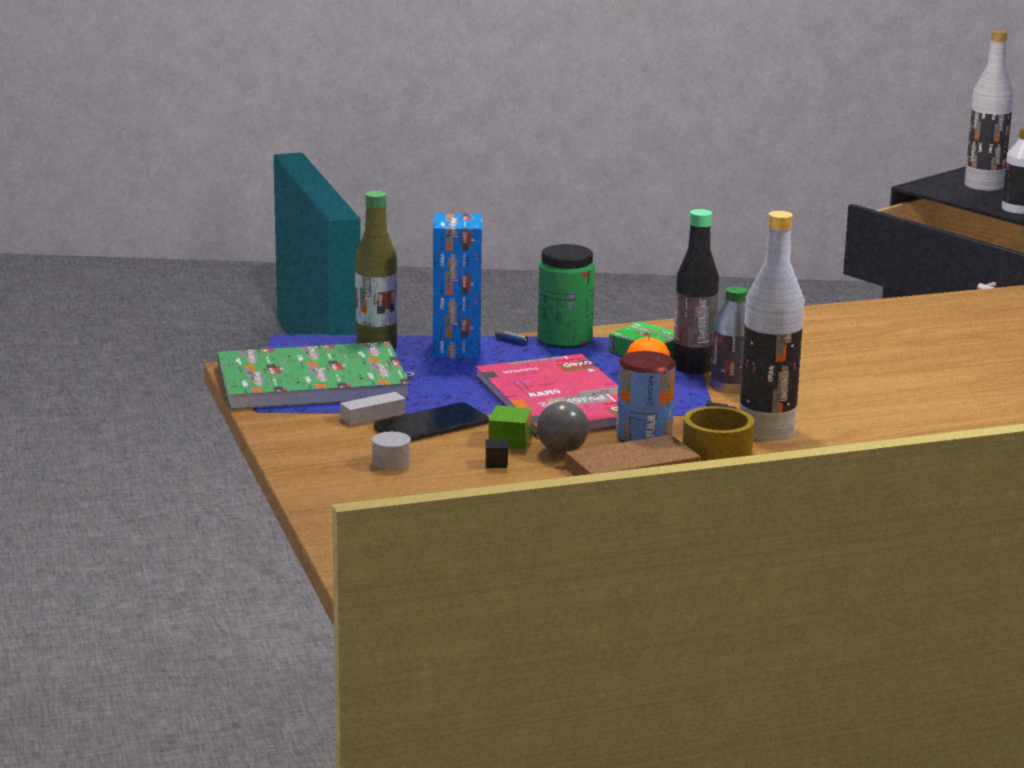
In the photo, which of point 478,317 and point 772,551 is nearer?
point 772,551

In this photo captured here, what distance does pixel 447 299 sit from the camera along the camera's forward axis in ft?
10.135

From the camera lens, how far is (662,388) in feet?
9.188

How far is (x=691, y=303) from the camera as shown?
3043 millimetres

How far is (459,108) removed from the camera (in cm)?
586.5

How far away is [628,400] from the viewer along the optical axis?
281.1 centimetres

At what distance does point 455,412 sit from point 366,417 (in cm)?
12.0

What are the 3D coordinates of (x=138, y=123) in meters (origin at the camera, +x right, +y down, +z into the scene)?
(-1.026, -0.716, 5.928)

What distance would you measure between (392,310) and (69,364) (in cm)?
233.4

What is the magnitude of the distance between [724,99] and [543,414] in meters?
3.185

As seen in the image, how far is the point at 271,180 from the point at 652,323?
9.405ft

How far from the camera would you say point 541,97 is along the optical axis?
584.2cm

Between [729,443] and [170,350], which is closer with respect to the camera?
[729,443]

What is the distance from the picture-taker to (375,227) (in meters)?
3.086

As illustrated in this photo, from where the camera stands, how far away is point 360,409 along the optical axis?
9.451ft

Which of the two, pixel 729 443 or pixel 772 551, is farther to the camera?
pixel 729 443

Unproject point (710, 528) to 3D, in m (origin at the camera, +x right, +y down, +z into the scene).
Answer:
(0.224, 0.163, 2.436)
